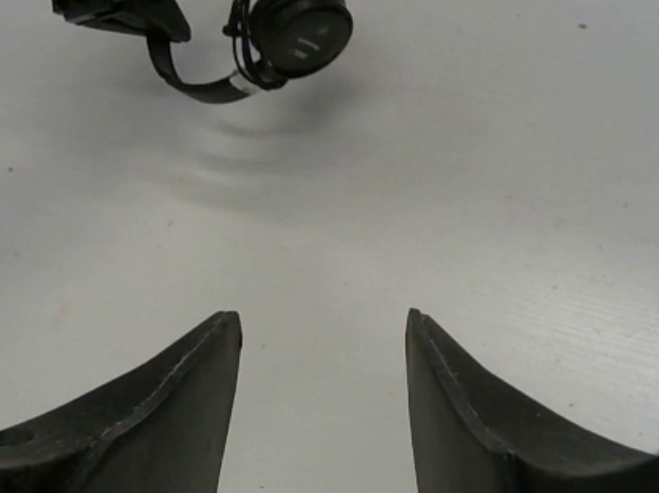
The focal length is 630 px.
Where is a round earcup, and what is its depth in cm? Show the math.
Position in the image: (302, 23)
Edges: (257, 47), (344, 4)
Apparent size = sqrt((344 - 257)^2 + (47 - 4)^2) = 97 px
Real size: about 6.5 cm
Depth = focal length * real size / apparent size = 630 * 6.5 / 97 = 42.2 cm
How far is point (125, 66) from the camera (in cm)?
62.6
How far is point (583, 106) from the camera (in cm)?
47.4
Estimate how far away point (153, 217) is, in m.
0.517
